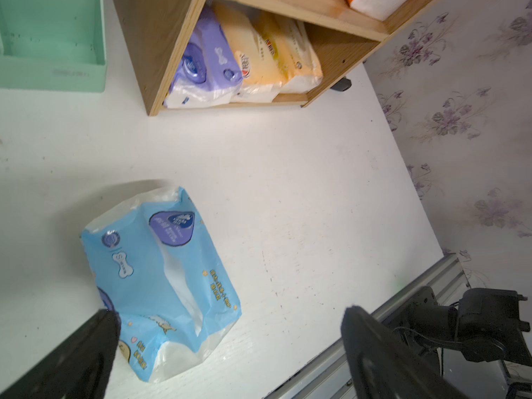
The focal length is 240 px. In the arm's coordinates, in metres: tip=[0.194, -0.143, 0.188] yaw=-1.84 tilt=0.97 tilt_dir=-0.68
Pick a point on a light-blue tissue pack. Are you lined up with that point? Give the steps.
Light-blue tissue pack: pixel (162, 280)
Spot straight below the gripper: (155, 302)
Gap right in the image ≈ 0.004 m
Gap up in the image ≈ 0.017 m
Image right, in the arm's axes = (cos(yaw), sin(yaw)) = (cos(-1.84), sin(-1.84)) = (-0.266, -0.964)
Image up, in the arm's axes = (-sin(yaw), cos(yaw)) = (0.964, -0.266)
Move = gap right × image right + gap up × image up = 0.004 × (-0.266, -0.964) + 0.017 × (0.964, -0.266) = (0.015, -0.008) m
Target = tip + move = (0.194, -0.143) + (0.015, -0.008) = (0.209, -0.151) m
Length of the move = √(0.015² + (-0.008)²) = 0.017 m
Lined up (within 0.02 m)? 0.017 < 0.02, so yes
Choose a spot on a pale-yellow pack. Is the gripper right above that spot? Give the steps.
Pale-yellow pack: pixel (263, 77)
Spot straight below the gripper: (155, 302)
Gap right in the image ≈ 0.117 m
Gap up in the image ≈ 0.276 m
Image right, in the arm's axes = (cos(yaw), sin(yaw)) = (cos(-1.84), sin(-1.84)) = (-0.266, -0.964)
Image up, in the arm's axes = (-sin(yaw), cos(yaw)) = (0.964, -0.266)
Move = gap right × image right + gap up × image up = 0.117 × (-0.266, -0.964) + 0.276 × (0.964, -0.266) = (0.235, -0.186) m
Target = tip + move = (0.194, -0.143) + (0.235, -0.186) = (0.429, -0.329) m
Length of the move = √(0.235² + (-0.186)²) = 0.300 m
Lined up (within 0.02 m)? 0.300 ≥ 0.02, so no
